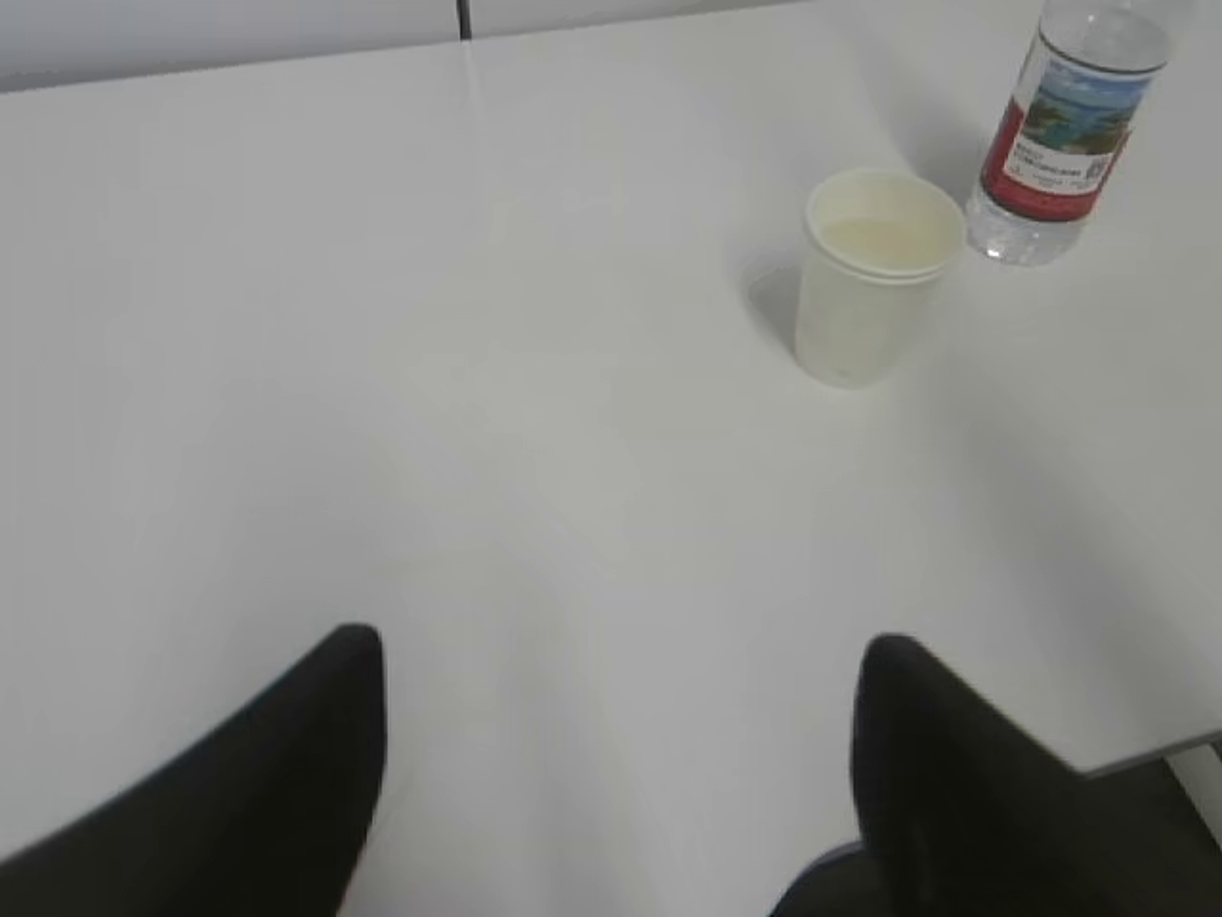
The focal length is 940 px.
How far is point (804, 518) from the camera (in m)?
0.412
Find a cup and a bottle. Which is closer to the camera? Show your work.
Cup: at (875, 272), depth ≈ 39.9 cm
Bottle: at (1068, 119), depth ≈ 45.3 cm
Compare the depths: 39.9 < 45.3
Answer: cup
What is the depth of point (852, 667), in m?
0.366
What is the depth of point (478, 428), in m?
0.440
